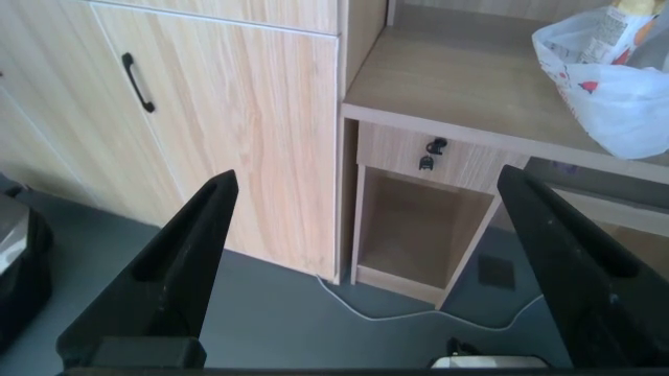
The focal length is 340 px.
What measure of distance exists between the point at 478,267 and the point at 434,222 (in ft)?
0.64

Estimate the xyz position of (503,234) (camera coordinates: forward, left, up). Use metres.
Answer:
(1.099, -0.546, -0.126)

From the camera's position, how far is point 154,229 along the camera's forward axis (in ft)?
3.57

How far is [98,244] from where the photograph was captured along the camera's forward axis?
1053mm

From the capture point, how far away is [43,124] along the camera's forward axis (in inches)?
32.19

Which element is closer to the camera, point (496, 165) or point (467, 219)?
point (496, 165)

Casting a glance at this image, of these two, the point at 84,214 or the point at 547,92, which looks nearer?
the point at 547,92

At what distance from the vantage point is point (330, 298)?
0.98 m

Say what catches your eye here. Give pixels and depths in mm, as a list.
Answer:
- cabinet door (240, 136): 649 mm

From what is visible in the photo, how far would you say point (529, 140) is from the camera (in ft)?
1.61

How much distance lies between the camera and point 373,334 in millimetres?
920

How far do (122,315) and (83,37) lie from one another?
0.71 metres

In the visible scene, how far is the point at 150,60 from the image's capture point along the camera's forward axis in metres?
0.58

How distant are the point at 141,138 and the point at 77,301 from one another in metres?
0.55

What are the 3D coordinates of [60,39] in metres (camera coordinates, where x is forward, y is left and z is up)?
(0.608, 0.484, 0.278)

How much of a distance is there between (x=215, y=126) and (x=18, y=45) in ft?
1.33

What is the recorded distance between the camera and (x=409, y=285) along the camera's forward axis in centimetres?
93.2

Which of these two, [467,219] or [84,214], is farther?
[84,214]
